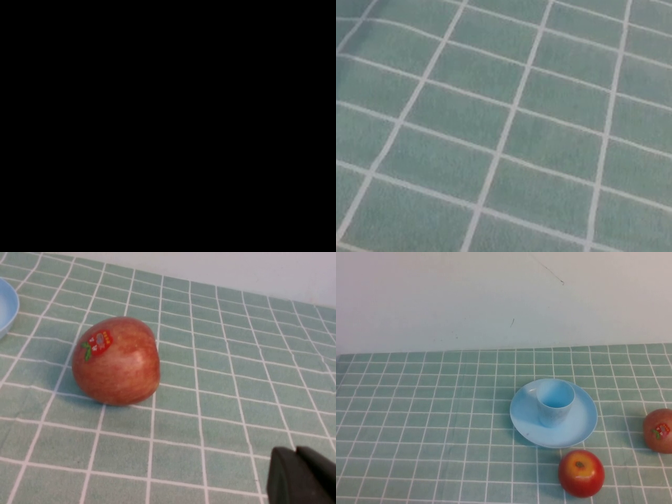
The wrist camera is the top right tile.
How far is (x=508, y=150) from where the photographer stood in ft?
1.42

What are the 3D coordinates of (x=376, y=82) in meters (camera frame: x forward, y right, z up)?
(0.457, -0.075, 0.026)

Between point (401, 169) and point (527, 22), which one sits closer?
point (401, 169)

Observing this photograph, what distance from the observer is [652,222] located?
0.42 meters

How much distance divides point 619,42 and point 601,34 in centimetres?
1.4

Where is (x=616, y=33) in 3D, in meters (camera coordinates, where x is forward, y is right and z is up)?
(0.566, 0.082, 0.068)

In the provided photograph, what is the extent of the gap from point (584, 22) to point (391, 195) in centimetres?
24.5

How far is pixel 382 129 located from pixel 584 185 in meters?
0.12

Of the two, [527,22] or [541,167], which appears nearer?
[541,167]

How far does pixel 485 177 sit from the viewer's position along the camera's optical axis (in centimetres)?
41.1

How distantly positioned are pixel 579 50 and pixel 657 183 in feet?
0.44

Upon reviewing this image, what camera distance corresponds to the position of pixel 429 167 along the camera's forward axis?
407 millimetres

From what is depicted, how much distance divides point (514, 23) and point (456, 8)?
0.04 m

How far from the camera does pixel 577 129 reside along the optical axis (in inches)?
18.32

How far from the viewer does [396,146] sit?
41.4 centimetres

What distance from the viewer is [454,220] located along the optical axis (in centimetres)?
38.0

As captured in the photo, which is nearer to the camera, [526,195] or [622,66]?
[526,195]

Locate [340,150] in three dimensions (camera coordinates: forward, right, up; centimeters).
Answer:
(40.1, -8.5, -1.3)

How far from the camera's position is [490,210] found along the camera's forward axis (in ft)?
1.29

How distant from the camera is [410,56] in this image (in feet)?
1.59
